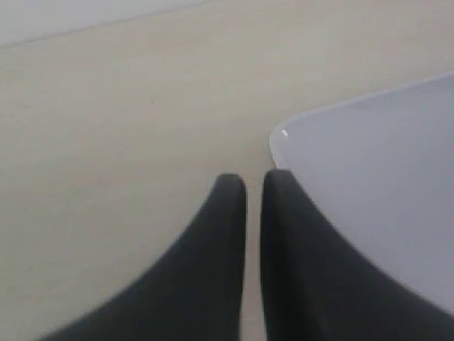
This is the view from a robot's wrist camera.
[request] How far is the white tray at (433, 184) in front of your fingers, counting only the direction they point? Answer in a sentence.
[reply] The forward distance from the fingertips along the gripper's axis to the white tray at (433, 184) is 0.222 m.
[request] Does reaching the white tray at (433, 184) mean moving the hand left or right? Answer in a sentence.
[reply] From the hand's current position, the white tray at (433, 184) is to the right.
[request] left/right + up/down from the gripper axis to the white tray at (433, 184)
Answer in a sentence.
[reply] The sideways and vertical offset from the gripper's axis to the white tray at (433, 184) is 0.119 m to the right and 0.116 m down.
